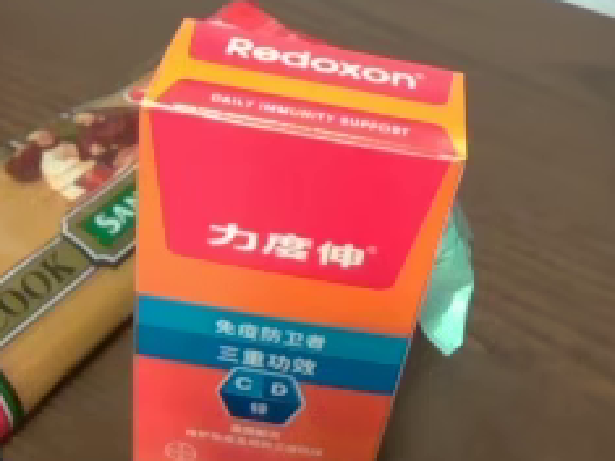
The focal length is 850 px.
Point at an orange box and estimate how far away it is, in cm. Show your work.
Position in the image: (294, 271)
Endpoints: (137, 254), (423, 301)
Span in the image = √((423 − 137)² + (301 − 254)²) = 290 px
True span ≈ 6.7 cm
Distance from the camera = focal length × true span / span in the image = 850 × 6.7 / 290 = 19.6 cm
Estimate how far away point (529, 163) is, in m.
0.44
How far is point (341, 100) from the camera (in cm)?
18.4
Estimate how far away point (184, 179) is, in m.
0.18
